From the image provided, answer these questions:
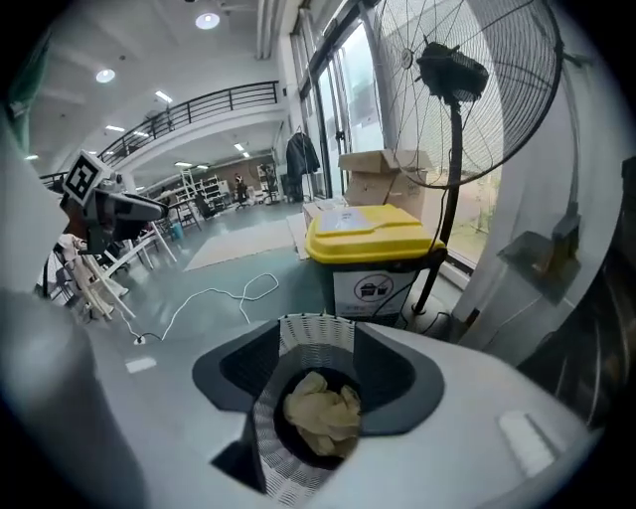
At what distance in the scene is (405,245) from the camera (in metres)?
0.343

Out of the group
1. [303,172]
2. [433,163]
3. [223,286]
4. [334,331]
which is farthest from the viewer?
[303,172]

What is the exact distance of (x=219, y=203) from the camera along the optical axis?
4853 millimetres

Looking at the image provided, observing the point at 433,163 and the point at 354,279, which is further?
the point at 433,163

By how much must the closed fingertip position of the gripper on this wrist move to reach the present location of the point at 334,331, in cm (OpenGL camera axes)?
(6.2, -17.4, -26.9)

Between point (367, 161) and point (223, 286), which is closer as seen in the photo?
point (367, 161)

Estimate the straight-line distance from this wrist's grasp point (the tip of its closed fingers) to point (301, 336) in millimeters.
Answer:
348

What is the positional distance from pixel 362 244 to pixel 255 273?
1.073 metres

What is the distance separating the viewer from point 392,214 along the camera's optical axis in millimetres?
493

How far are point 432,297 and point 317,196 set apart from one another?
3.222m

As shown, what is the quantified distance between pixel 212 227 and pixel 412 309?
360.4 cm

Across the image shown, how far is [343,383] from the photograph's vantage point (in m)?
0.412

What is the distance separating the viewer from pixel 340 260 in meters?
0.365

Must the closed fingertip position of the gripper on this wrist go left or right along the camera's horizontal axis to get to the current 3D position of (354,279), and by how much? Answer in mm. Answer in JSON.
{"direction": "right", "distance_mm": 120}

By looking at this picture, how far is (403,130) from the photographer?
90.2 centimetres

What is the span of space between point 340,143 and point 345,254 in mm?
2026

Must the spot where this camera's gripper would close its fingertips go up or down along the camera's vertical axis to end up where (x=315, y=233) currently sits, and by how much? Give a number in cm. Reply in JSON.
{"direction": "up", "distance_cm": 9.8}

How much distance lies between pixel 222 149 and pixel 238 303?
6.245 metres

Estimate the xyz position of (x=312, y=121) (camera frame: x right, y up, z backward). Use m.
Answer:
(-0.030, 2.540, -2.475)

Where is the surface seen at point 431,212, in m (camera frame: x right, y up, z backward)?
(0.827, 0.255, -0.879)

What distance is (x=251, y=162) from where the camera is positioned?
519.6 centimetres

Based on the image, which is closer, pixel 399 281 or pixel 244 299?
pixel 399 281

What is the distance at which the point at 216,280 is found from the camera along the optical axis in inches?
46.31

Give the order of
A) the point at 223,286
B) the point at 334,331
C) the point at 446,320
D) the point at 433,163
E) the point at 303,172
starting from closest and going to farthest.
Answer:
the point at 334,331
the point at 446,320
the point at 433,163
the point at 223,286
the point at 303,172

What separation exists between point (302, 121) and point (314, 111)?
0.681 metres

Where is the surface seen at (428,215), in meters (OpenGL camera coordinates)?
(0.810, 0.235, -0.894)

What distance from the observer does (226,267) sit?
1.349 metres
